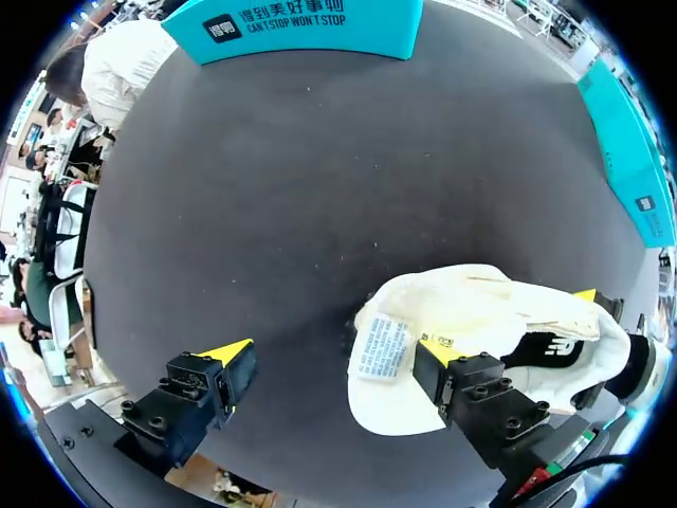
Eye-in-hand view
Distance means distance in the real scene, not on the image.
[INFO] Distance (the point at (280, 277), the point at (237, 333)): 7.8 cm
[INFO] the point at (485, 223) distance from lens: 17.7 cm
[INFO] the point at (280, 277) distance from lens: 19.9 cm
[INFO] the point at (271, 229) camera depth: 20.1 cm
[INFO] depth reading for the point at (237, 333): 20.4 cm
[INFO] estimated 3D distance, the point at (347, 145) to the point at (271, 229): 10.7 cm
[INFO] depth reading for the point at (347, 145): 19.4 cm
